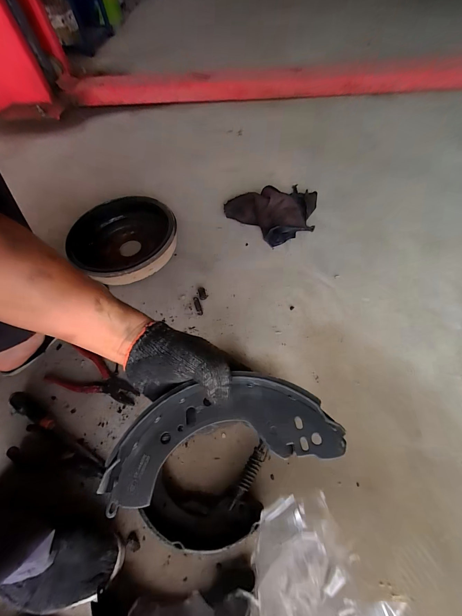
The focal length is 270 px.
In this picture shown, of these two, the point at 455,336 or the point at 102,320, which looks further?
the point at 455,336

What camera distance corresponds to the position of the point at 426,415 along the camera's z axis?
465 millimetres

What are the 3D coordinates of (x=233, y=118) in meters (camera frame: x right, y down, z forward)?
(0.010, -0.697, 1.005)

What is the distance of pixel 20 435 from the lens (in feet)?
1.656

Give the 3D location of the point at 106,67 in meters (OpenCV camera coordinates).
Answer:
(-0.648, -1.251, 1.427)

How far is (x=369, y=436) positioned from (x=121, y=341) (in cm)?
42.2

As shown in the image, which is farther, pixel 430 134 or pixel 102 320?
pixel 430 134

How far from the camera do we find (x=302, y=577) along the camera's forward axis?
26.5cm

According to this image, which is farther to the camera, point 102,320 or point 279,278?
point 279,278

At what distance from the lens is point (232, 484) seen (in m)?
0.433

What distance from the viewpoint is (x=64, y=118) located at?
1.131m

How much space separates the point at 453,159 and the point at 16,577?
126.3cm

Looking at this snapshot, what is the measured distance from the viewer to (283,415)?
24.9 centimetres

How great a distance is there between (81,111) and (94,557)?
144.3 cm

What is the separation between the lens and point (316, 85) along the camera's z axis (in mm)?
1091

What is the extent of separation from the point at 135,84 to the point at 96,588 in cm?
156.2

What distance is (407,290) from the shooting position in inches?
23.24

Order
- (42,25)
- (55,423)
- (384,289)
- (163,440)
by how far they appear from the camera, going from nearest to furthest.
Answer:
1. (163,440)
2. (55,423)
3. (384,289)
4. (42,25)

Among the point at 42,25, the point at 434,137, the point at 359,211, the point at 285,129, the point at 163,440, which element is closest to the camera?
the point at 163,440

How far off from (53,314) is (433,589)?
1.879 feet

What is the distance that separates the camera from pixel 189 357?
24.6cm

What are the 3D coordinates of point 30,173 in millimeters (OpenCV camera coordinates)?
(-732, -493, 1002)

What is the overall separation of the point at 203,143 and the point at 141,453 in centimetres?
104.6
